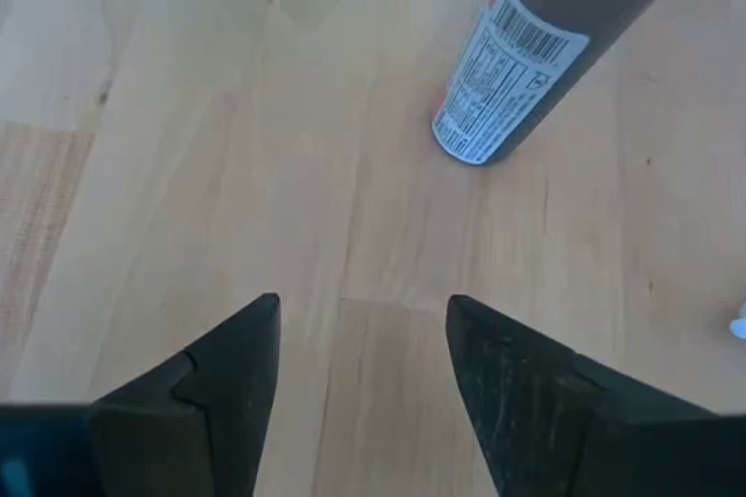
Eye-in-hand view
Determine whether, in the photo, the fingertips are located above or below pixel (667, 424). Above
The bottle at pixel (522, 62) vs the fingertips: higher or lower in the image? Higher
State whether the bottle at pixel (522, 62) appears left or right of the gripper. Right
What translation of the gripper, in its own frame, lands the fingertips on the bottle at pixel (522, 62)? Right by 42 mm, up by 59 mm, forward by 28 mm
